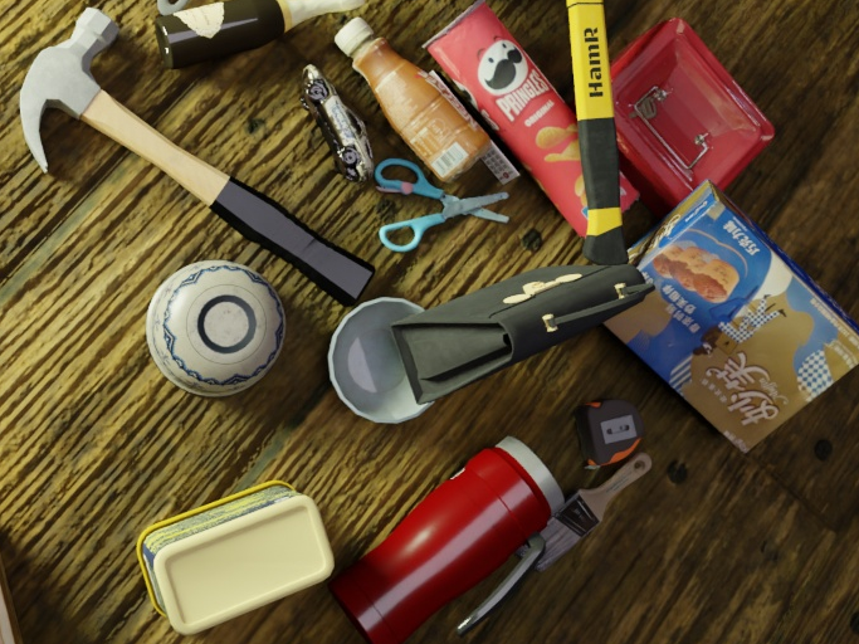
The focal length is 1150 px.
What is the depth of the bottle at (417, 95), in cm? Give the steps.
Edges: (341, 27), (471, 168)
Real span ≈ 17.1 cm
Span in the image = √((471 - 341)² + (168 - 27)²) = 192 px
Distance from the camera = focal length × real span / span in the image = 1150 × 17.1 / 192 = 102.4 cm
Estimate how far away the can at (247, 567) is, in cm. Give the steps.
Edges: (146, 587), (323, 521)
Real span ≈ 14.7 cm
Span in the image = √((323 - 146)² + (587 - 521)²) = 189 px
Distance from the camera = focal length × real span / span in the image = 1150 × 14.7 / 189 = 89.4 cm
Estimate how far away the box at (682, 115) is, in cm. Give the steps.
Edges: (617, 54), (727, 187)
Real span ≈ 16.5 cm
Span in the image = √((727 - 617)² + (187 - 54)²) = 173 px
Distance from the camera = focal length × real span / span in the image = 1150 × 16.5 / 173 = 109.7 cm
